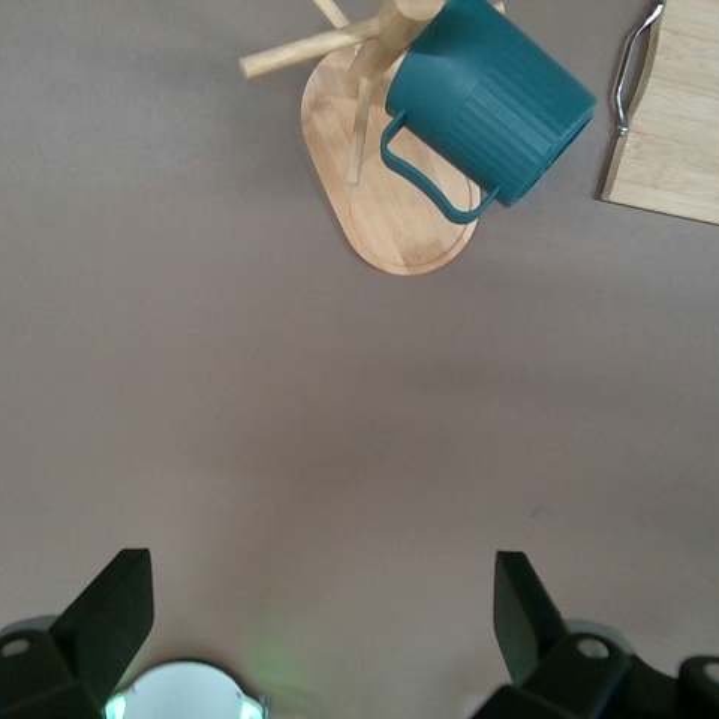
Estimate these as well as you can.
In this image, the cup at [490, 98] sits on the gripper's right.
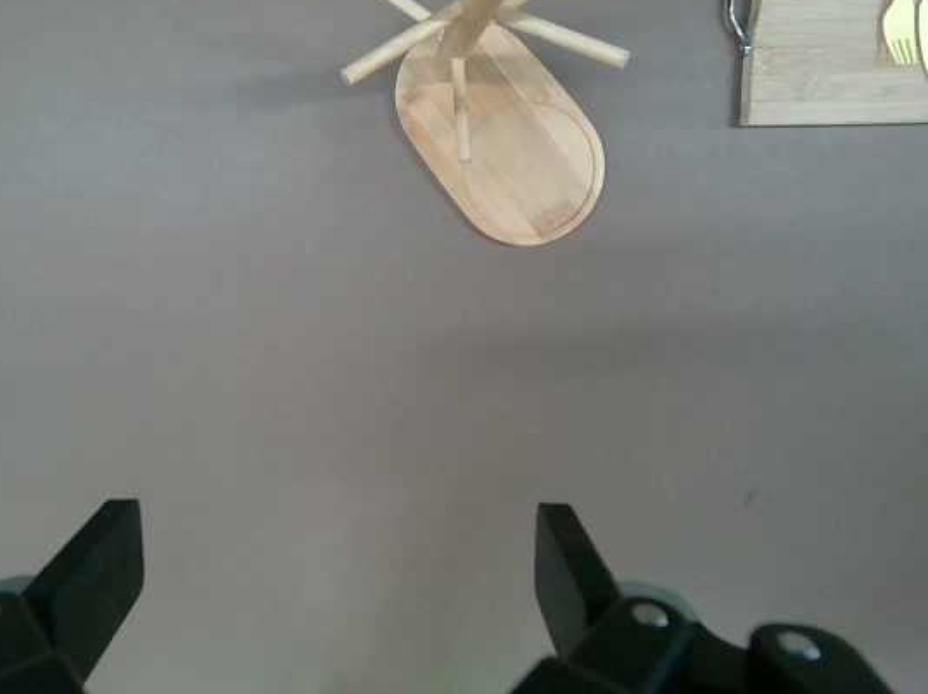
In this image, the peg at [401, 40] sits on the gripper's right.
